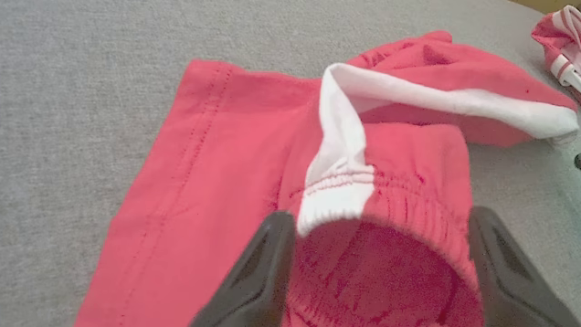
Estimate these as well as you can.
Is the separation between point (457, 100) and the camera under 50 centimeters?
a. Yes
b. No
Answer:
a
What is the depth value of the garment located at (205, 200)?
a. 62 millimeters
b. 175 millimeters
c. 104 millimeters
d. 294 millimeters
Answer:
b
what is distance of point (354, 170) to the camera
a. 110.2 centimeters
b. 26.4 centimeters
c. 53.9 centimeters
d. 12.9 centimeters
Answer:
d
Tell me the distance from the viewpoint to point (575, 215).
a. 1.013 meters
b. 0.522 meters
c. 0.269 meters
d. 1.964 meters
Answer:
c
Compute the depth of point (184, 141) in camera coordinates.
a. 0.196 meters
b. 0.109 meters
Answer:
a
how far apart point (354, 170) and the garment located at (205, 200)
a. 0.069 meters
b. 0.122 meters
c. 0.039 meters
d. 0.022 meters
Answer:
a
